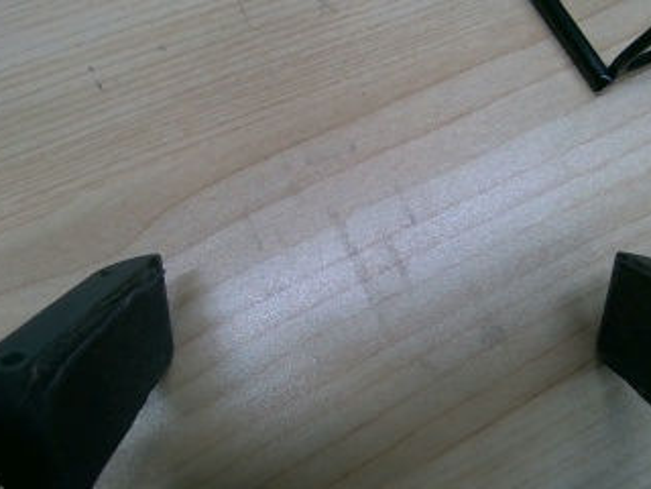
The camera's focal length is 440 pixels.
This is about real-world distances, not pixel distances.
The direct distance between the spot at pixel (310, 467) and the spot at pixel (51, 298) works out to 7 centimetres.
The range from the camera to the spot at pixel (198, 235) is 11 centimetres.
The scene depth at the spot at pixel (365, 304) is 10 centimetres.
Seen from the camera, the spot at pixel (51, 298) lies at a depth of 10 centimetres.
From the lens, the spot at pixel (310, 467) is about 9 centimetres away.
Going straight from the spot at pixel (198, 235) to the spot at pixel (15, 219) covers 5 centimetres.
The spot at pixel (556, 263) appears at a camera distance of 10 centimetres.
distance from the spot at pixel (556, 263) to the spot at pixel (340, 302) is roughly 5 centimetres
